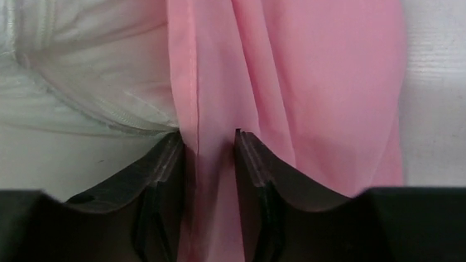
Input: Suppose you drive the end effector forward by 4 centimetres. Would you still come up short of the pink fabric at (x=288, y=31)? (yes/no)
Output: Yes
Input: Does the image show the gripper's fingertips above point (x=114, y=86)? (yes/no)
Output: No
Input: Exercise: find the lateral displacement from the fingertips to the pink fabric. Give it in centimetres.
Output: 5.0 to the right
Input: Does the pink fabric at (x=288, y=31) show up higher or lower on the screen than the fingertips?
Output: Higher
